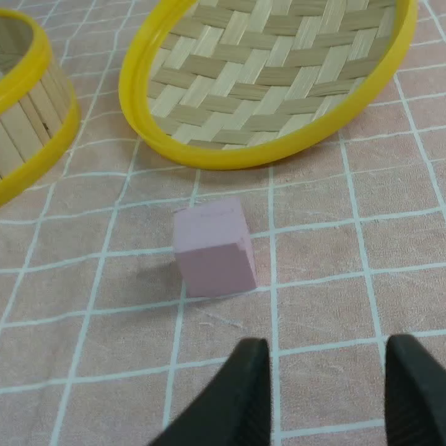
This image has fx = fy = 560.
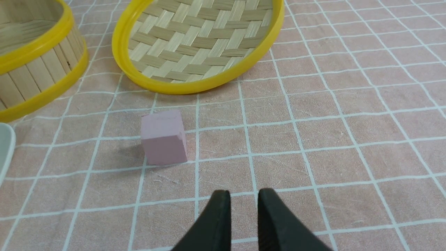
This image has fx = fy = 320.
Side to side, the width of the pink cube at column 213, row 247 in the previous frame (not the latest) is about 0.037 meters.
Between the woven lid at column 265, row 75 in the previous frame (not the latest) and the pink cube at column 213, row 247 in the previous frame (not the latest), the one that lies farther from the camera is the woven lid.
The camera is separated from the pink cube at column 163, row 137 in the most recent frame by 0.262 meters.
